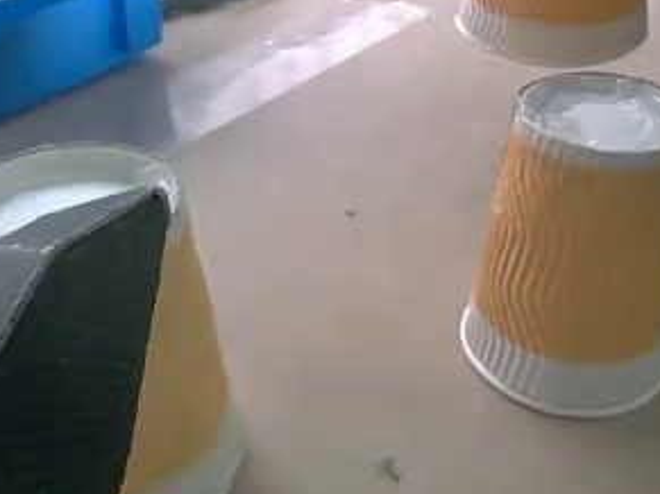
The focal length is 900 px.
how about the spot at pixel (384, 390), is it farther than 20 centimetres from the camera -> Yes.
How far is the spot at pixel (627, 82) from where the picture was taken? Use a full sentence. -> In camera coordinates, the spot at pixel (627, 82) has a depth of 26.2 centimetres.
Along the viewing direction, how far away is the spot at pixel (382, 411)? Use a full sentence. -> The spot at pixel (382, 411) appears at a camera distance of 26.8 centimetres.
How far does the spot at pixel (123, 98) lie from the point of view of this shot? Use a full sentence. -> In this image, the depth of the spot at pixel (123, 98) is roughly 44.8 centimetres.
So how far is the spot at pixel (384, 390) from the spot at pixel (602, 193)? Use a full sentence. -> The 3D distance between the spot at pixel (384, 390) and the spot at pixel (602, 193) comes to 8.8 centimetres.
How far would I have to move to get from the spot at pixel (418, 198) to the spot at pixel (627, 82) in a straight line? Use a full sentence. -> A string stretched from the spot at pixel (418, 198) to the spot at pixel (627, 82) would measure 11.9 centimetres.
